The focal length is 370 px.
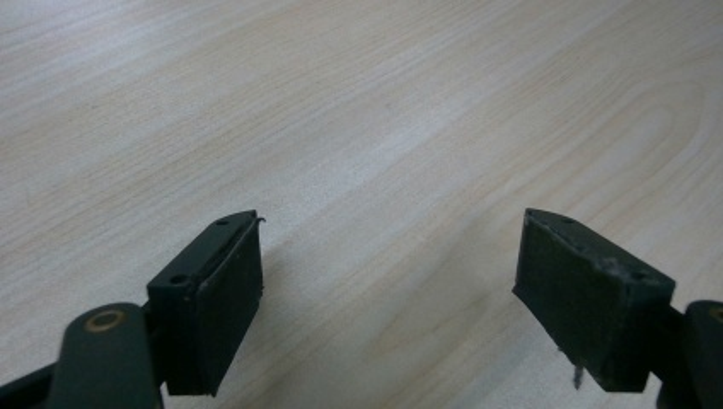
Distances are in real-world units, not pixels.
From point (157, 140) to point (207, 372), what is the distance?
9.2 centimetres

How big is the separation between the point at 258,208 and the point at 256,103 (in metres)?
0.042

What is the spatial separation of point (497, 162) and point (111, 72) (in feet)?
0.482

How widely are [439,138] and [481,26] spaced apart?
0.221 feet

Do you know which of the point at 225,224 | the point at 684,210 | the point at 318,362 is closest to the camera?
the point at 225,224

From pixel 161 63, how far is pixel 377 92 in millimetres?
83

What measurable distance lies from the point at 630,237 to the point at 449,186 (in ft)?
0.227

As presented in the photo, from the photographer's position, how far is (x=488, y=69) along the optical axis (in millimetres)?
159

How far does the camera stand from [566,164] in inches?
5.69

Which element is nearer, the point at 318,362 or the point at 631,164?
the point at 318,362

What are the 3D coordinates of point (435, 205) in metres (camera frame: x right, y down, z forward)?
(0.026, 0.000, 0.131)

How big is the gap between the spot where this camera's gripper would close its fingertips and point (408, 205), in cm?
1.9

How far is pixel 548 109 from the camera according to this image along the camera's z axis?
154mm

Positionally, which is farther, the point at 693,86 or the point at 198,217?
the point at 693,86

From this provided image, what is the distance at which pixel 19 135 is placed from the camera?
12.1cm

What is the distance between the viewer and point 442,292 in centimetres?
11.9

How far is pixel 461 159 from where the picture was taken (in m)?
0.140

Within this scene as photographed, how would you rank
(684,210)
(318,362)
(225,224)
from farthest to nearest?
(684,210)
(318,362)
(225,224)

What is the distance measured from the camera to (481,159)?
0.462 ft

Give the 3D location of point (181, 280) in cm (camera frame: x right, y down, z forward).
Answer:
(-3.1, 1.3, 6.4)

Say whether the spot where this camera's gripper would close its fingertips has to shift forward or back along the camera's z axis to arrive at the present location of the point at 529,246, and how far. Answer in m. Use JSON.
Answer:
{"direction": "back", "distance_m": 0.025}

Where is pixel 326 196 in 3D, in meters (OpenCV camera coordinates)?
(-0.012, -0.003, 0.127)

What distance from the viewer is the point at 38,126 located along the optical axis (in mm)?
123

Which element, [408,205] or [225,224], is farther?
[408,205]

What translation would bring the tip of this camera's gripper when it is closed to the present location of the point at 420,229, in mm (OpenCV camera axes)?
(10, 1, 13)

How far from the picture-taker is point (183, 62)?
140 millimetres

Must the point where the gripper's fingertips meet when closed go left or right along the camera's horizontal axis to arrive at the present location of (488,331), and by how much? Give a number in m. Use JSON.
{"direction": "right", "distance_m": 0.030}
